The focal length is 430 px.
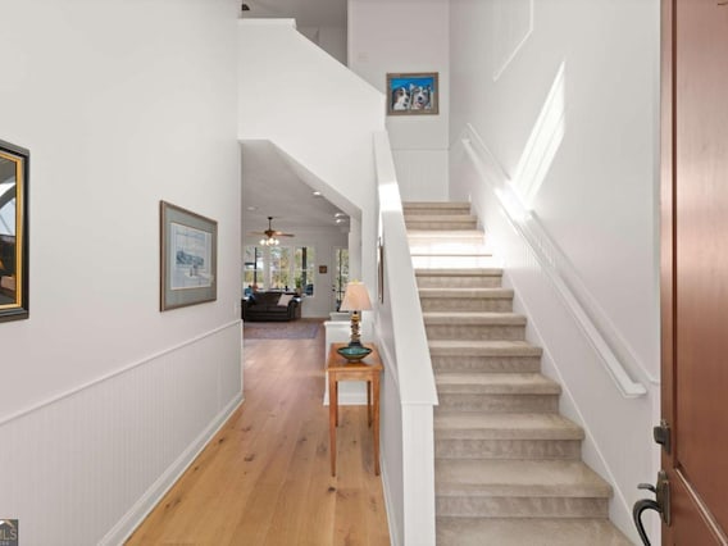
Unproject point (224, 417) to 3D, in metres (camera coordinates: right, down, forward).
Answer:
(-1.26, 1.30, 3.83)

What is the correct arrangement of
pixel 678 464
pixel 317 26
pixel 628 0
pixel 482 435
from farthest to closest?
pixel 317 26 → pixel 482 435 → pixel 628 0 → pixel 678 464

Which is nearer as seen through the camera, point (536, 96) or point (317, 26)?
point (536, 96)

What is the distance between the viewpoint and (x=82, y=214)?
188 centimetres

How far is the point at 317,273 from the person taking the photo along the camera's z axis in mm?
12372

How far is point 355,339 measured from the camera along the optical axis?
3334 mm

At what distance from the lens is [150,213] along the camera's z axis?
2.49 meters

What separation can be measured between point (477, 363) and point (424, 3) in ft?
17.3

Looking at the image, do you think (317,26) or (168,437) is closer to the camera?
(168,437)

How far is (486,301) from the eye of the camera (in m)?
3.37

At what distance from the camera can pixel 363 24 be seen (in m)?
5.93

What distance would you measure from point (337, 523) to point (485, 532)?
31.5 inches

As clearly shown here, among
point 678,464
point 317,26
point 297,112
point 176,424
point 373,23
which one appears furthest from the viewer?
point 317,26

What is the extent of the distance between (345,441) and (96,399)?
203 centimetres

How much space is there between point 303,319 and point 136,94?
9797 mm

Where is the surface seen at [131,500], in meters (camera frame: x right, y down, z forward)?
(-1.24, 1.21, 2.24)

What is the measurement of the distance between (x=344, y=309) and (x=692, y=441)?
2.54m

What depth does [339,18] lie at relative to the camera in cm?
721

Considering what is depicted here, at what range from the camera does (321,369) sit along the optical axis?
5943 mm

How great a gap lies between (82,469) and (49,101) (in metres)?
1.57

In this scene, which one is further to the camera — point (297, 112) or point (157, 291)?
point (297, 112)

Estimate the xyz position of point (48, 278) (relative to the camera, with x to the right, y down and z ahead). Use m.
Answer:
(-1.27, 0.02, 1.67)

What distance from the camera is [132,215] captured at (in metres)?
2.29
